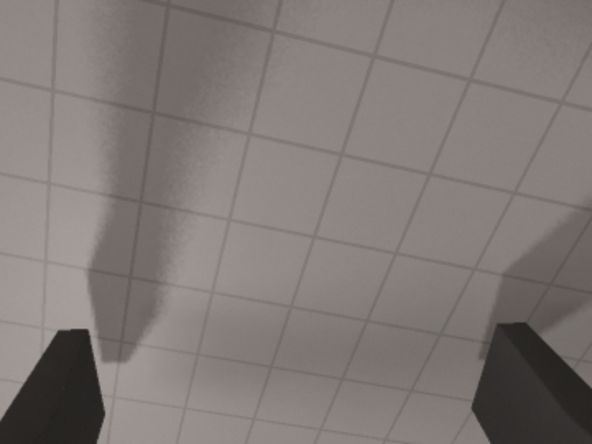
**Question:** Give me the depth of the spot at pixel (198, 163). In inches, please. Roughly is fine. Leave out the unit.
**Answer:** 3

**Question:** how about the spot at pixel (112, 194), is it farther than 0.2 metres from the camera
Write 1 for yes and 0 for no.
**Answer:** 0

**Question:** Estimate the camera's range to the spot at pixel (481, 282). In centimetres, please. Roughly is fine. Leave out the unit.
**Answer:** 10

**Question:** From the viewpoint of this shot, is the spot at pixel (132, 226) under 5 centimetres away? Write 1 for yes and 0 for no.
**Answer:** 0

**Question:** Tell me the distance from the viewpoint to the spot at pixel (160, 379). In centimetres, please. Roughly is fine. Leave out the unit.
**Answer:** 10

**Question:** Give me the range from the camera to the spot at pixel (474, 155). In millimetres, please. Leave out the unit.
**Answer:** 87

